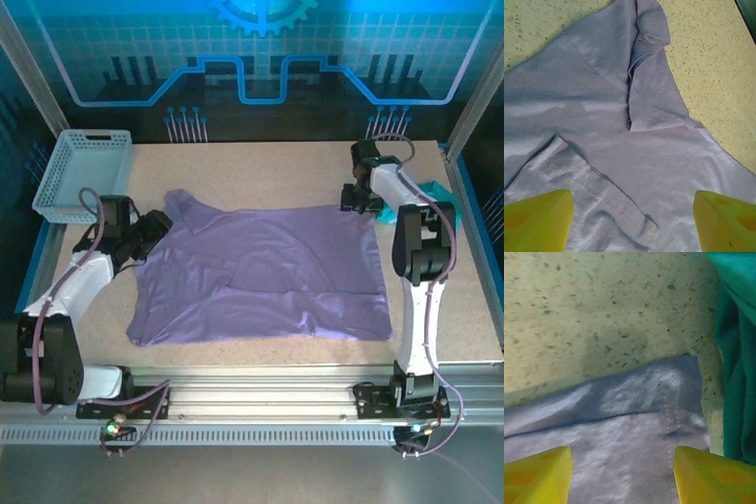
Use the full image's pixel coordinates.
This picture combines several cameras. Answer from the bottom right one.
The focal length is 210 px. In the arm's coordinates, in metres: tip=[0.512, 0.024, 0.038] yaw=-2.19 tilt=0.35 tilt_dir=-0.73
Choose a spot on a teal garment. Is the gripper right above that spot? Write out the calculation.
Teal garment: pixel (750, 357)
Where the gripper would land: (621, 439)
Offset right in the picture ≈ 0.052 m
Offset up in the picture ≈ 0.044 m
Picture right, in the arm's axes = (cos(yaw), sin(yaw)) = (cos(-2.19), sin(-2.19)) = (-0.580, -0.814)
Picture up, in the arm's axes = (-sin(yaw), cos(yaw)) = (0.814, -0.580)
Move = offset right × picture right + offset up × picture up = 0.052 × (-0.580, -0.814) + 0.044 × (0.814, -0.580) = (0.006, -0.068) m
Goal = tip + move = (0.512, 0.024) + (0.006, -0.068) = (0.518, -0.044) m
Length of the move = √(0.006² + (-0.068)²) = 0.068 m
Lined up (within 0.02 m)? 0.068 ≥ 0.02, so no
